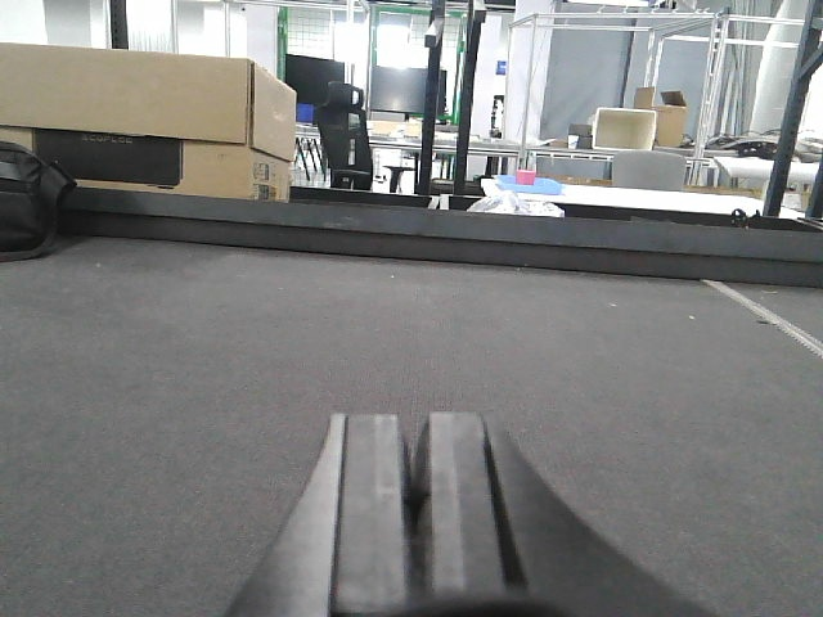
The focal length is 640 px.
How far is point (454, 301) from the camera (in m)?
0.81
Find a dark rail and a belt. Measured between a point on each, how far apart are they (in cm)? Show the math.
Dark rail: at (439, 237), depth ≈ 98.9 cm
Belt: at (193, 373), depth ≈ 56.2 cm
Difference across the image ≈ 28.0 cm
Depth difference = 98.9 - 56.2 = 42.7 cm
Total distance = √(difference across the image² + depth difference²) = √(28.0² + 42.7²) = 51.1 cm
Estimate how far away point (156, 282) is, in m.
0.82
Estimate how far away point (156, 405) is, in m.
0.50
